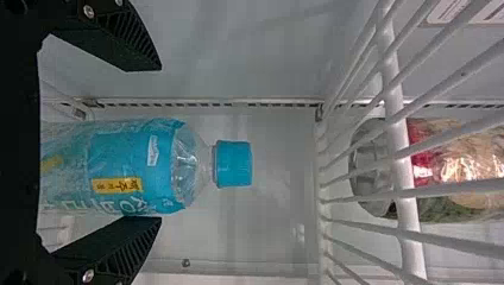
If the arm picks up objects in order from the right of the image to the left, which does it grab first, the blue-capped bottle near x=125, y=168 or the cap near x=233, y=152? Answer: the cap
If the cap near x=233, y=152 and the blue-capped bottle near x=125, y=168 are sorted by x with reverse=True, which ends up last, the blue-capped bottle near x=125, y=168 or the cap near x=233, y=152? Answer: the blue-capped bottle
